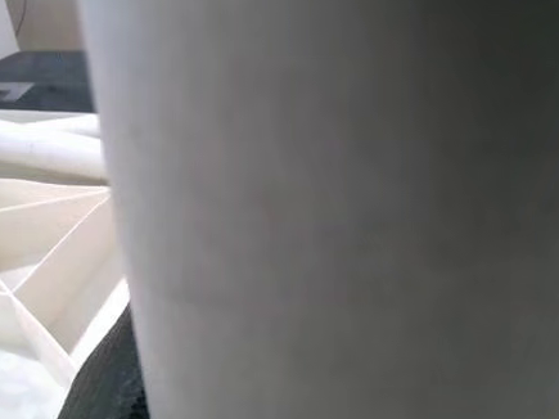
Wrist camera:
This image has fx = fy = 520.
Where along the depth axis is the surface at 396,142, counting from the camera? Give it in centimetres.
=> 4.1cm
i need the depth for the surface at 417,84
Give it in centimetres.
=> 3.9cm
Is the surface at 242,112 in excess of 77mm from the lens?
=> no
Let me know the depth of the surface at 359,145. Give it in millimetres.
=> 42mm
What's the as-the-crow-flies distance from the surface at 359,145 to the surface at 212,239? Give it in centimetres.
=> 1.6cm
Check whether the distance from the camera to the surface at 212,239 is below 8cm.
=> yes
